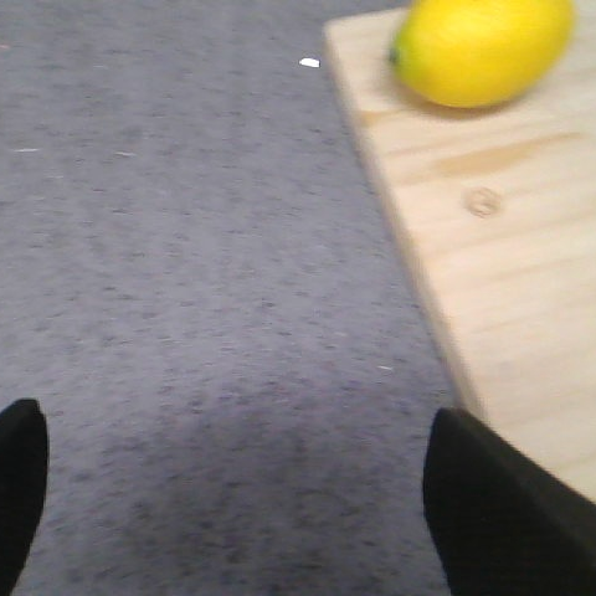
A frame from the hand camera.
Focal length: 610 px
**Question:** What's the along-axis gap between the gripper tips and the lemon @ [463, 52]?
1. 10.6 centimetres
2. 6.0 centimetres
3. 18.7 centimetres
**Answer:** 3

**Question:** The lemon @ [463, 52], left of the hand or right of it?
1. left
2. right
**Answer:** 2

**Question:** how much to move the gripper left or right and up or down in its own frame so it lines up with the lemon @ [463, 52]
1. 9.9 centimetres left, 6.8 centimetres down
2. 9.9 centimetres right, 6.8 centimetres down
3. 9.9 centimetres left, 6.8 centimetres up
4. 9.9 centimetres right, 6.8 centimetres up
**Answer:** 4

